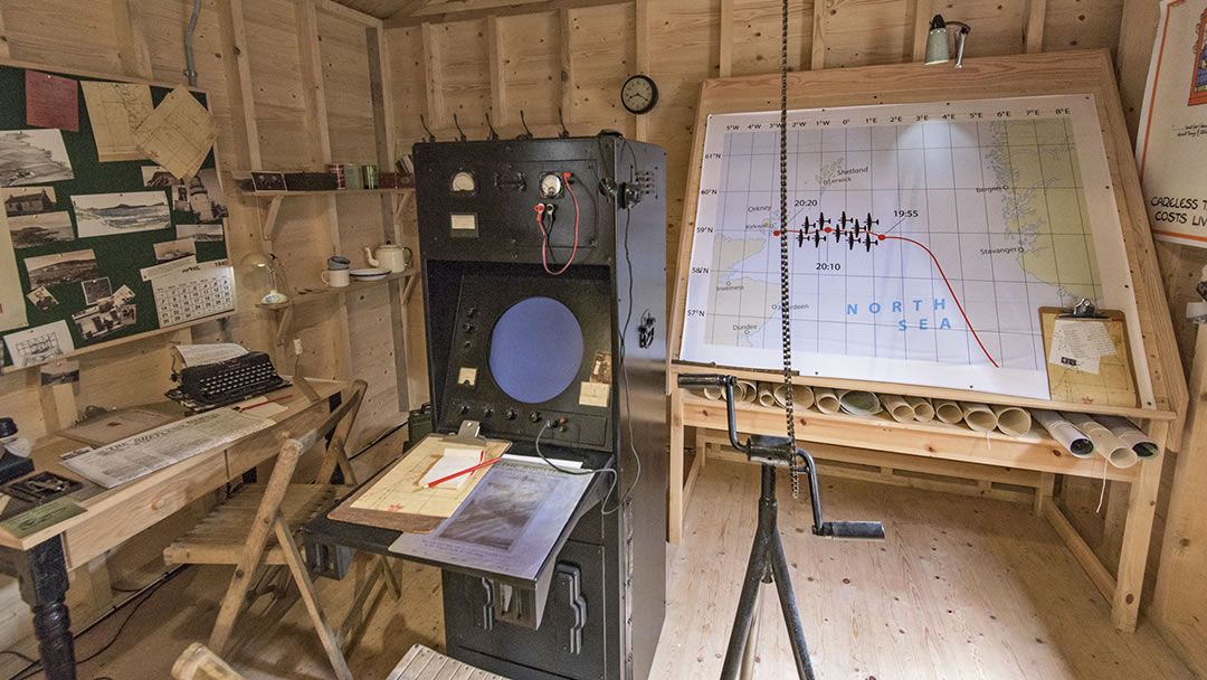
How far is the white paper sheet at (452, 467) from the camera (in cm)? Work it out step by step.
Opposite edges: (420, 484), (483, 449)
Actual size ≈ 17.3 cm
Apparent size = sqrt((483 - 420)^2 + (484 - 449)^2) = 72 px
Focal length ≈ 630 px
Distance from the camera = focal length * actual size / apparent size = 630 * 17.3 / 72 = 151.4 cm
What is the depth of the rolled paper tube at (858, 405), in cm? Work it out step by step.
Opposite edges: (839, 402), (880, 406)
Actual size ≈ 15.0 cm
Apparent size = sqrt((880 - 839)^2 + (406 - 402)^2) = 41 px
Distance from the camera = focal length * actual size / apparent size = 630 * 15.0 / 41 = 230.5 cm
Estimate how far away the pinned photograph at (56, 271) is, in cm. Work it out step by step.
Opposite edges: (26, 273), (97, 263)
Actual size ≈ 22.2 cm
Apparent size = sqrt((97 - 26)^2 + (273 - 263)^2) = 72 px
Distance from the camera = focal length * actual size / apparent size = 630 * 22.2 / 72 = 194.2 cm
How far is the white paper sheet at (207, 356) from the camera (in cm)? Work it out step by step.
Opposite edges: (177, 356), (249, 352)
Actual size ≈ 25.8 cm
Apparent size = sqrt((249 - 177)^2 + (356 - 352)^2) = 72 px
Distance from the camera = focal length * actual size / apparent size = 630 * 25.8 / 72 = 225.8 cm
